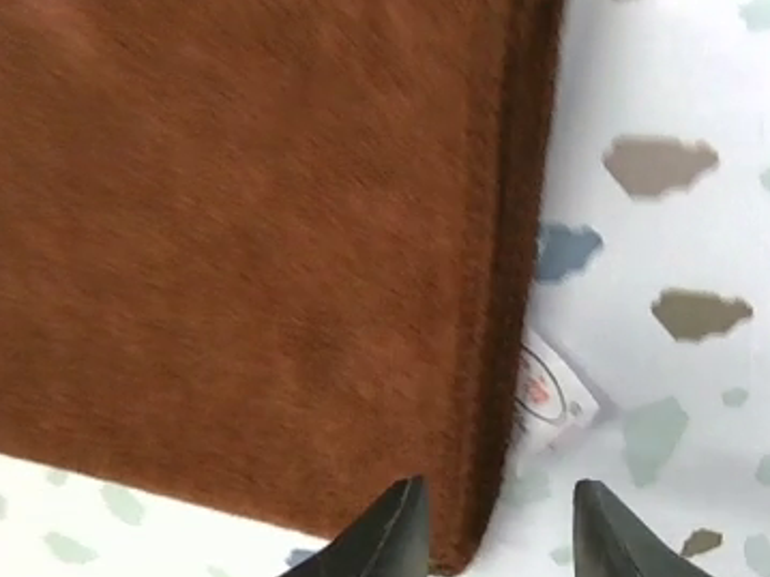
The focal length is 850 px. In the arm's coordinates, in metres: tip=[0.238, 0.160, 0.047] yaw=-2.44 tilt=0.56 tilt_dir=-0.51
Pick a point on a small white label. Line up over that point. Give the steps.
Small white label: pixel (558, 406)
Going straight down, the gripper lands at: (540, 416)
Gap right in the image ≈ 0.004 m
Gap up in the image ≈ 0.003 m
Image right, in the arm's axes = (cos(yaw), sin(yaw)) = (cos(-2.44), sin(-2.44)) = (-0.764, -0.645)
Image up, in the arm's axes = (-sin(yaw), cos(yaw)) = (0.645, -0.764)
Move = gap right × image right + gap up × image up = 0.004 × (-0.764, -0.645) + 0.003 × (0.645, -0.764) = (-0.001, -0.005) m
Target = tip + move = (0.238, 0.160) + (-0.001, -0.005) = (0.237, 0.155) m
Length of the move = √((-0.001)² + (-0.005)²) = 0.005 m
Lined up before the move (within 0.02 m)? 0.005 < 0.02, so yes
